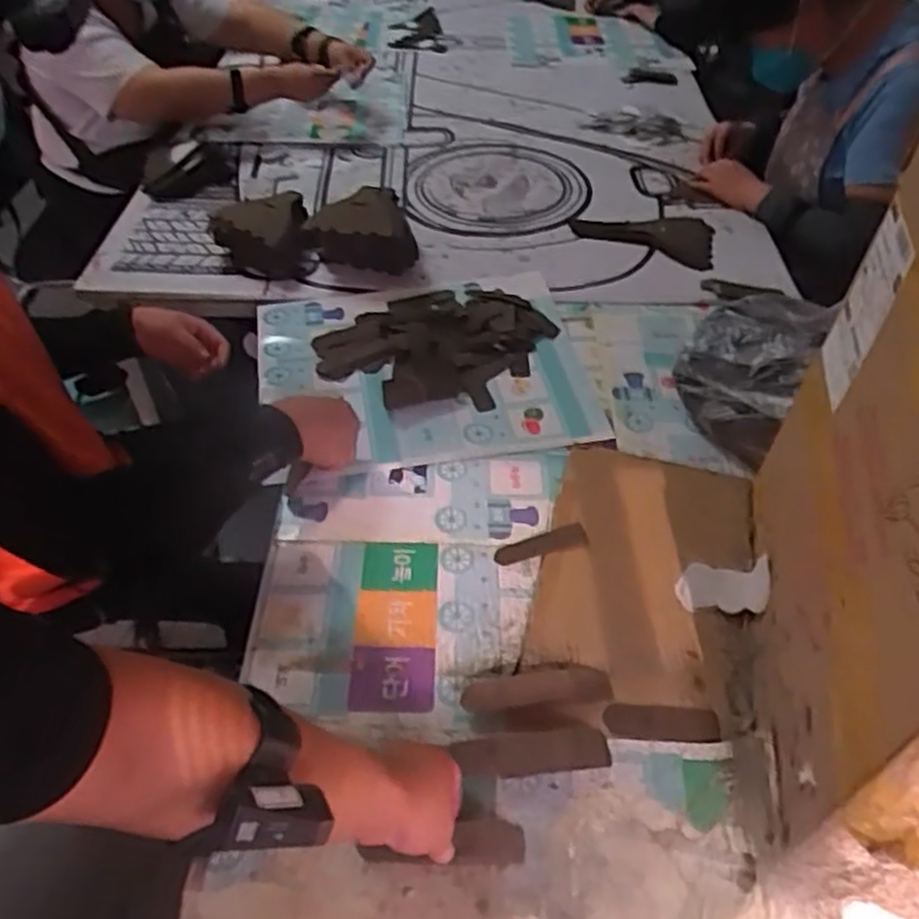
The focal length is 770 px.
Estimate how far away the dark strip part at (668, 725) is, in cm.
73.1
